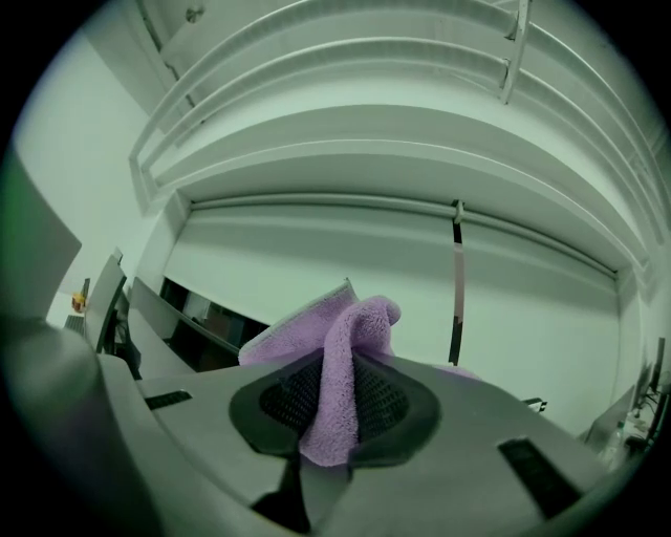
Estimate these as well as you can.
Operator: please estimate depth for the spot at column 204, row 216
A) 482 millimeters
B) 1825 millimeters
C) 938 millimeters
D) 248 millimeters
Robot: C
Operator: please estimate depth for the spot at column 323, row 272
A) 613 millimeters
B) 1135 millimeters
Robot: A
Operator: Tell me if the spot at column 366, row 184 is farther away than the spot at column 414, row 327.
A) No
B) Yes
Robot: B
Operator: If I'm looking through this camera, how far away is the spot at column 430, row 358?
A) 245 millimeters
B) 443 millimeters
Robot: B
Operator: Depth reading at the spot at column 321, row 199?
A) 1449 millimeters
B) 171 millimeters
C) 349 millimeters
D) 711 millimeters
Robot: D
